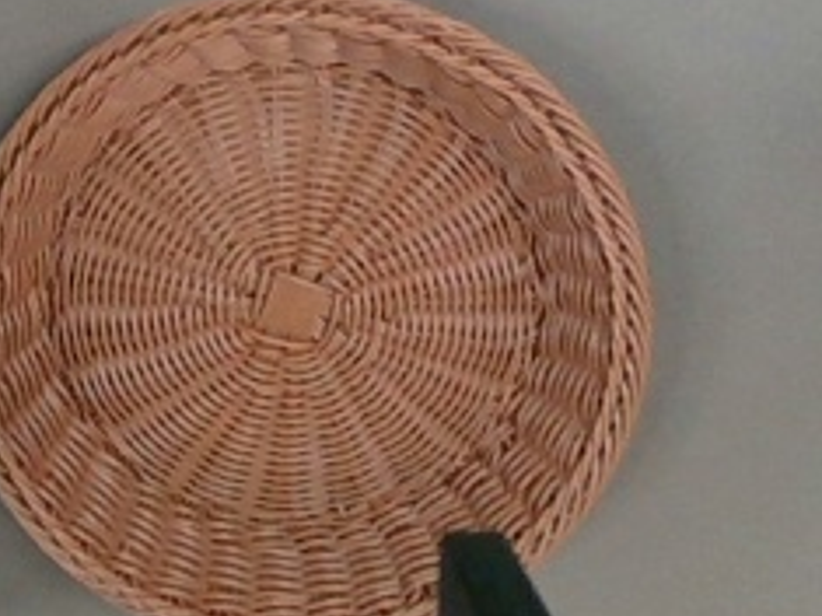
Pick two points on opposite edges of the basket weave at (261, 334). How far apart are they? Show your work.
Actual size ≈ 28.8 cm
Opposite edges: (2, 489), (591, 139)
Size in the image = sqrt((591 - 2)^2 + (489 - 139)^2) = 685 px
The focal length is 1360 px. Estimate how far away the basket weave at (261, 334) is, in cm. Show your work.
Depth = focal length * actual size / size in the image = 1360 * 28.8 / 685 = 57.2 cm
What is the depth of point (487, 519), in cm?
59.6
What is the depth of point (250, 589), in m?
0.606
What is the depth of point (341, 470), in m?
0.620
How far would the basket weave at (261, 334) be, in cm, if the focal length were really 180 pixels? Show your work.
Depth = focal length * actual size / size in the image = 180 * 28.8 / 685 = 7.6 cm
